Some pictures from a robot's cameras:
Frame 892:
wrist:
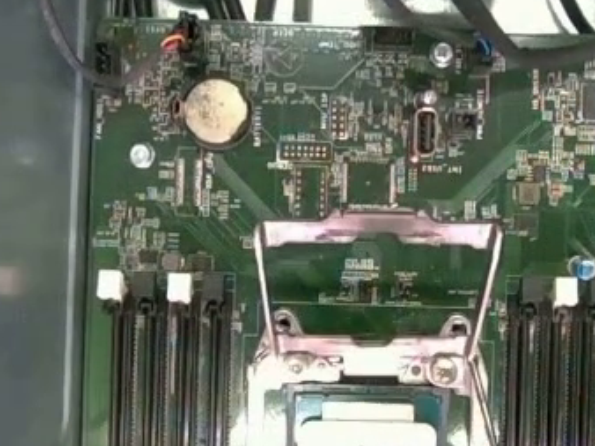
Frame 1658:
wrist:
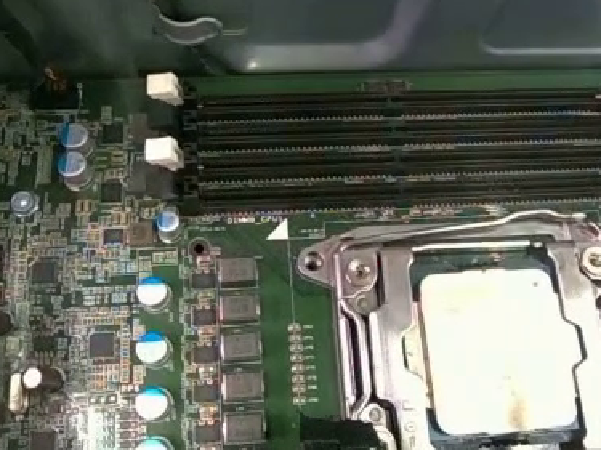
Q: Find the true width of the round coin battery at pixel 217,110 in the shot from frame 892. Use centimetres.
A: 2.0
